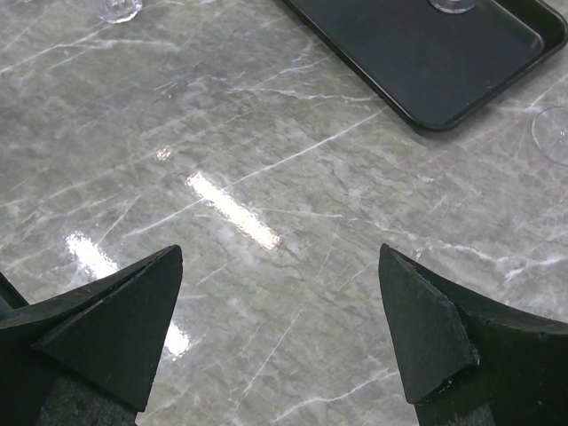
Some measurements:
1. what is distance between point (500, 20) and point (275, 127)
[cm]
32.1
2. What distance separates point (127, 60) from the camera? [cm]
43.1
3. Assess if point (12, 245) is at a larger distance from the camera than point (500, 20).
No.
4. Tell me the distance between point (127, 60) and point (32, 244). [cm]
24.3
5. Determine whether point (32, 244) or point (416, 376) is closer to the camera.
point (416, 376)
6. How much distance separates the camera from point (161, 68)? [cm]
42.5
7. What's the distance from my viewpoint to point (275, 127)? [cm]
39.3
